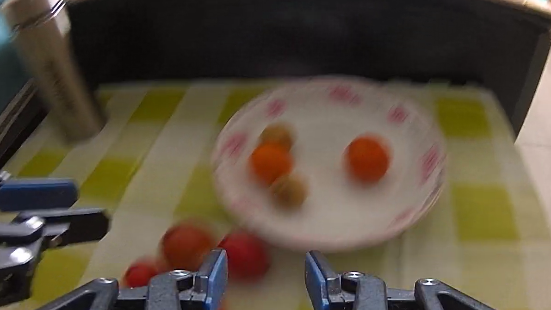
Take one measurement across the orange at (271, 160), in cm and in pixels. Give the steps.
True size: about 3.1 cm
Endpoints: (252, 173), (286, 151)
Size in the image = sqrt((286 - 252)^2 + (173 - 151)^2) = 40 px
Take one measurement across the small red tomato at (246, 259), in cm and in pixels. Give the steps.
True size: about 3.4 cm
Endpoints: (236, 230), (253, 279)
Size in the image = sqrt((253 - 236)^2 + (279 - 230)^2) = 52 px
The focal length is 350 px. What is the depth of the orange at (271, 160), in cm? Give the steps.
Depth = focal length * true size / size in the image = 350 * 3.1 / 40 = 27.1 cm
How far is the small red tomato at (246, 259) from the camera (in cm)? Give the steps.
Depth = focal length * true size / size in the image = 350 * 3.4 / 52 = 22.9 cm
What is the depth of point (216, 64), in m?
0.389
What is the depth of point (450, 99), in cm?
32.4
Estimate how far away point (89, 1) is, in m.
0.336
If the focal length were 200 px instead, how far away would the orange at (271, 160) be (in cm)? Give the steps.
Depth = focal length * true size / size in the image = 200 * 3.1 / 40 = 15.5 cm
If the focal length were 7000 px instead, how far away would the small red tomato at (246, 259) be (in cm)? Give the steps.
Depth = focal length * true size / size in the image = 7000 * 3.4 / 52 = 457.7 cm
